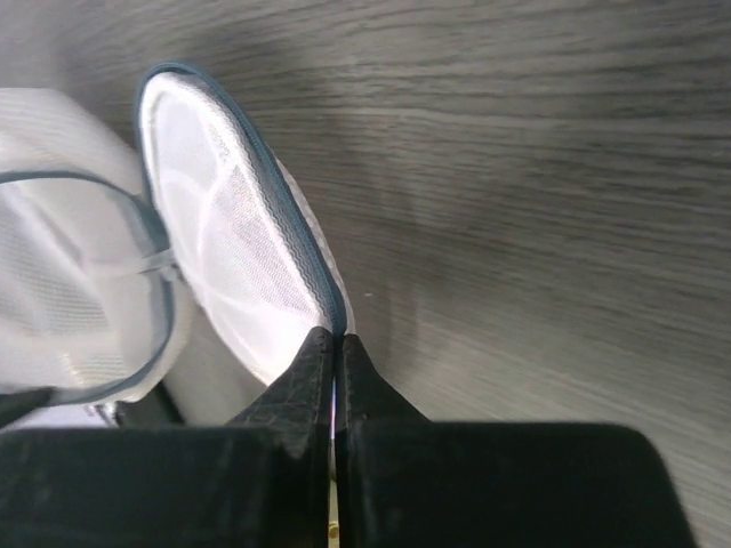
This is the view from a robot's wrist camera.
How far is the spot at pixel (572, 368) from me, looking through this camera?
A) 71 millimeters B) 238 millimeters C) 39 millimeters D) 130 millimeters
D)

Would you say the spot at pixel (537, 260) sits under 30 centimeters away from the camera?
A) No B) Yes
B)

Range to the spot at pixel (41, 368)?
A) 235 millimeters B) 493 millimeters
A)

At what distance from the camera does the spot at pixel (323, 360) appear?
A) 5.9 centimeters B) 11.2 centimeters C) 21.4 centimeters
B)

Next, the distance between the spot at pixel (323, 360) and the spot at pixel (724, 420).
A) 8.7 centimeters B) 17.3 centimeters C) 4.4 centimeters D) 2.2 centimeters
A)

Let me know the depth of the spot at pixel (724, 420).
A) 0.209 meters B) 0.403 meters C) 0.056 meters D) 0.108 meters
D)

